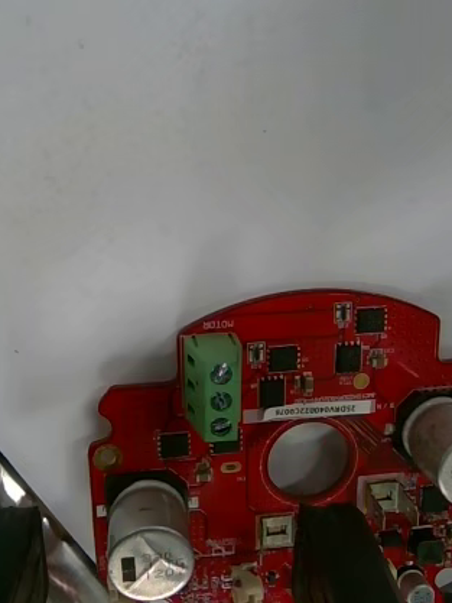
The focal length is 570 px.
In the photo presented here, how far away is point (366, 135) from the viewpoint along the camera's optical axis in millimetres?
105

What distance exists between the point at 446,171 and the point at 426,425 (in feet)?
0.166

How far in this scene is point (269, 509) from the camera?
12.6cm

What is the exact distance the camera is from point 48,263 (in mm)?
104

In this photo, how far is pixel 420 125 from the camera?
0.347 ft

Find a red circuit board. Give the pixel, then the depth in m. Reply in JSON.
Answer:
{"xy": [303, 385], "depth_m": 0.119}

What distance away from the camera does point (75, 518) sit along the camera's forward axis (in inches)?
5.11

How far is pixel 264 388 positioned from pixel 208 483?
0.079 feet

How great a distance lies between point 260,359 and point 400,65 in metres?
0.061

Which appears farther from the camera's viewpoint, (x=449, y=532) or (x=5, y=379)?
(x=449, y=532)

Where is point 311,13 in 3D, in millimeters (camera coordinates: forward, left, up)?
(94, -15, 49)

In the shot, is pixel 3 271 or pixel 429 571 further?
pixel 429 571

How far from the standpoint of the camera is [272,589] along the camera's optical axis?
0.130 m

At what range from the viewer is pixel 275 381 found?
0.117 meters

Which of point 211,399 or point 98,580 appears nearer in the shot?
point 211,399

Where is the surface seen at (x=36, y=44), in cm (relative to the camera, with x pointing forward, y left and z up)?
(8.8, 3.1, 4.2)

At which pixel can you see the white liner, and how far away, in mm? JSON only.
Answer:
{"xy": [189, 25], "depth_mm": 91}

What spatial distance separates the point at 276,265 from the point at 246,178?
0.019 m

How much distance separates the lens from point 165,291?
111 mm
